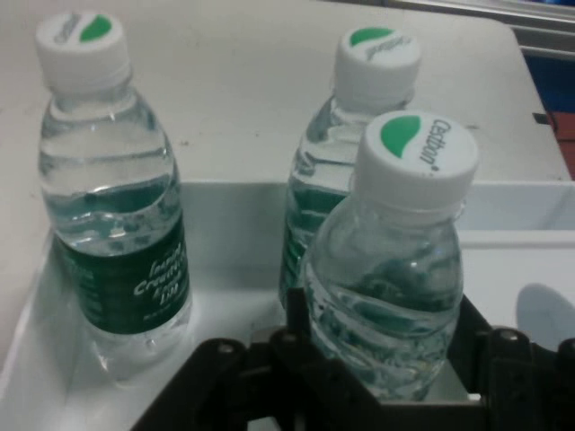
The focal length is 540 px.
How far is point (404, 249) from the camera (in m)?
0.15
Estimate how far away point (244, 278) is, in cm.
35.8
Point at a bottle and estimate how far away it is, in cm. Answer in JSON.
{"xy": [109, 170], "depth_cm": 22.3}
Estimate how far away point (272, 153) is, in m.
0.46
